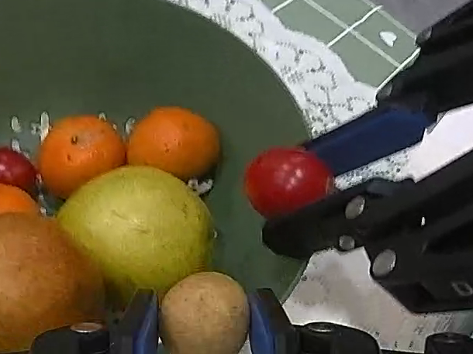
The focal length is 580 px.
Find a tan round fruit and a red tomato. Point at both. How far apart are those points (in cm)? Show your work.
Tan round fruit: pixel (205, 311), depth ≈ 14.2 cm
Red tomato: pixel (282, 182), depth ≈ 19.9 cm
Difference in the image plane ≈ 4.1 cm
Depth difference = 19.9 - 14.2 = 5.7 cm
Distance = √(difference in the image plane² + depth difference²) = √(4.1² + 5.7²) = 7.0 cm
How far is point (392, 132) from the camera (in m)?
0.192
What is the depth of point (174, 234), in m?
0.229
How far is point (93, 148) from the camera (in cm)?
27.0
